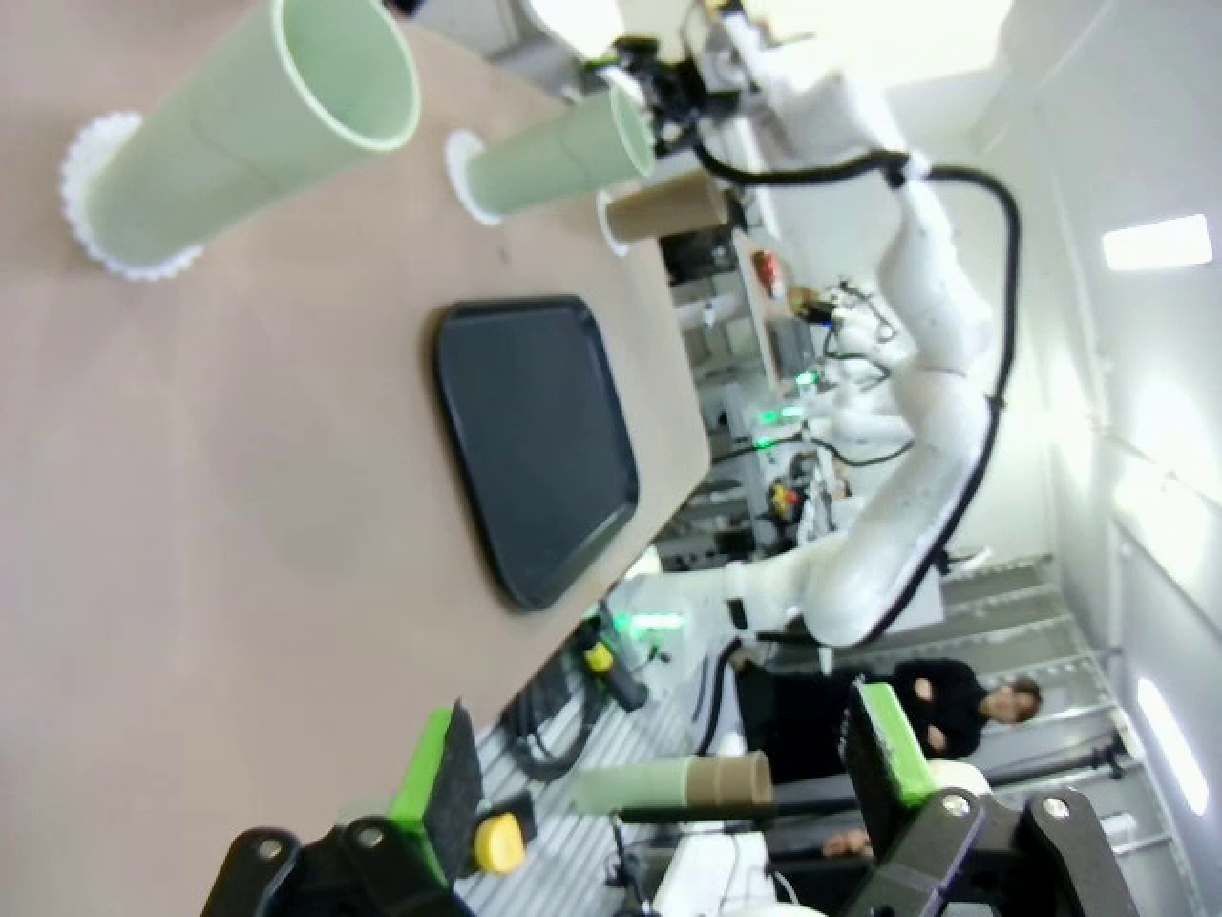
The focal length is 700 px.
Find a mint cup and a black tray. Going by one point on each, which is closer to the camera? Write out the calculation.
Mint cup: pixel (294, 100), depth ~ 20.1 cm
Black tray: pixel (524, 373), depth ~ 63.9 cm
Compare the depths: 20.1 < 63.9
Closer to the camera: mint cup
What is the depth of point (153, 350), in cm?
29.2
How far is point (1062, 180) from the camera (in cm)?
321.8
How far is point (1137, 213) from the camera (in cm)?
256.5
